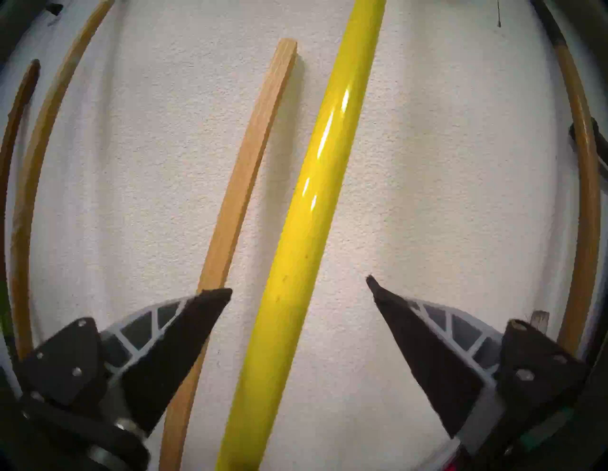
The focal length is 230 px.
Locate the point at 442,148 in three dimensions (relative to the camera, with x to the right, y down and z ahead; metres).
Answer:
(0.170, -0.099, 0.258)

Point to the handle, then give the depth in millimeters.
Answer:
(297, 229), 99 millimeters

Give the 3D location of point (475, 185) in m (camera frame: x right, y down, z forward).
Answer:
(0.216, -0.056, 0.260)

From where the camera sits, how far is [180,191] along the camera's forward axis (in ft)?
0.855

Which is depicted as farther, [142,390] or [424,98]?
[424,98]

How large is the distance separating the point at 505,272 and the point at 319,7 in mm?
414

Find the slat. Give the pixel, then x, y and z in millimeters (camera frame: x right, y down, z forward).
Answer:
(243, 181), at (-54, -46, 213)

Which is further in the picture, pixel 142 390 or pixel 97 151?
pixel 97 151

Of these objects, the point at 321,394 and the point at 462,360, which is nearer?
the point at 462,360

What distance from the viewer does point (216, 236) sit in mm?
209

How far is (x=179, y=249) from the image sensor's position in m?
0.264

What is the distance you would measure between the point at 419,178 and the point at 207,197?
9.65 inches

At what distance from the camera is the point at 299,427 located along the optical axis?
0.275 m

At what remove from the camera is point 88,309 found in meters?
0.273

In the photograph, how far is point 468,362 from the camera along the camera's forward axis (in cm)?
5.5

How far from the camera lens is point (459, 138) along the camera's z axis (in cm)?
25.8

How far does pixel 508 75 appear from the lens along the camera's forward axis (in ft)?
0.819

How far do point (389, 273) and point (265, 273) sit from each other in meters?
0.144

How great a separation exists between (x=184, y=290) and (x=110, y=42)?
0.383 meters
